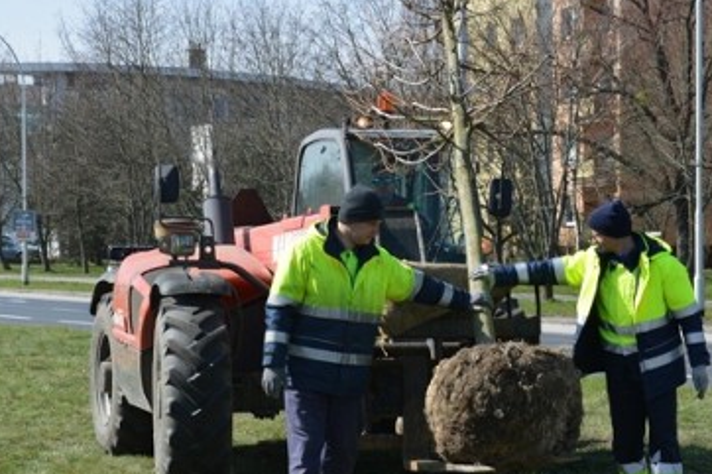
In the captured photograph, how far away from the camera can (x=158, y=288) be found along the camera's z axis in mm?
9914

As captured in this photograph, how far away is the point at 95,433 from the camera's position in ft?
41.8

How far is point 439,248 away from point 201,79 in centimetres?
3913

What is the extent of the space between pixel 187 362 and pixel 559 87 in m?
28.9

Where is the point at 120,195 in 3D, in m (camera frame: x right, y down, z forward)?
(-7.39, -1.30, 50.19)

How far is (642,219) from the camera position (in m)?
47.0

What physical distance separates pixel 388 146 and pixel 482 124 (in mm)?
664

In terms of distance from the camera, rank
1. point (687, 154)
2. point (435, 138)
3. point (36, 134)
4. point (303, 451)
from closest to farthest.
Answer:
point (303, 451) < point (435, 138) < point (687, 154) < point (36, 134)

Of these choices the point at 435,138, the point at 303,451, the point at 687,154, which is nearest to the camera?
the point at 303,451

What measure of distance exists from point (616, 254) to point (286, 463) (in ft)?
12.0

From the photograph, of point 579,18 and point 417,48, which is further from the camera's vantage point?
point 579,18

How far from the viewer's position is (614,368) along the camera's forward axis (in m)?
8.40

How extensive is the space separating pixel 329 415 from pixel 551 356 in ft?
3.98

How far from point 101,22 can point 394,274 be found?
45.1 meters

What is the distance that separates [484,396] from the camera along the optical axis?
810cm

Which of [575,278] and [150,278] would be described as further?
[150,278]

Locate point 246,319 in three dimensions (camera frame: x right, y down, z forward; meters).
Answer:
(-0.68, 0.51, 9.91)

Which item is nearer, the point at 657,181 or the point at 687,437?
the point at 687,437

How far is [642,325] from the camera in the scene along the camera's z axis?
8.25 metres

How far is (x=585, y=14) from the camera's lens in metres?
41.9

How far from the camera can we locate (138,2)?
51.7 metres

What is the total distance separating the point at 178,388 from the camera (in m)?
9.15

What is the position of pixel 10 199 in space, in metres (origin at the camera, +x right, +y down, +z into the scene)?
(-15.79, -1.71, 73.04)
